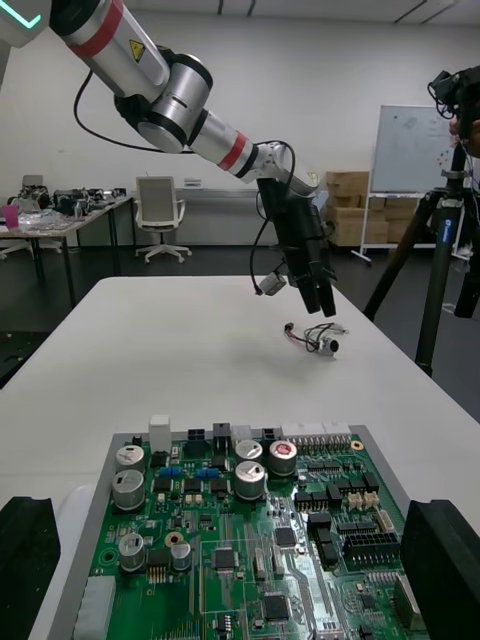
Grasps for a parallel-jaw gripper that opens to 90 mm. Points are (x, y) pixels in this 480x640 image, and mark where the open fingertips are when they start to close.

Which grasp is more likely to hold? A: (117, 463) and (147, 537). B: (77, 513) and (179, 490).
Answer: B

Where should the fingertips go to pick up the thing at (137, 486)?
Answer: [[93, 506], [163, 489]]

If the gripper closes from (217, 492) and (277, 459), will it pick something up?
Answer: No

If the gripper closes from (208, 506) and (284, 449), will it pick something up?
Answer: No

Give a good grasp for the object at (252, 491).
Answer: [[230, 452], [271, 501]]

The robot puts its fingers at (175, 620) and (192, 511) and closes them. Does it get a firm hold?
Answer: Yes

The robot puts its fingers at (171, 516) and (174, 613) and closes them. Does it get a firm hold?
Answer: Yes

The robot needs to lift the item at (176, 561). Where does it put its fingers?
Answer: [[143, 596], [158, 528]]

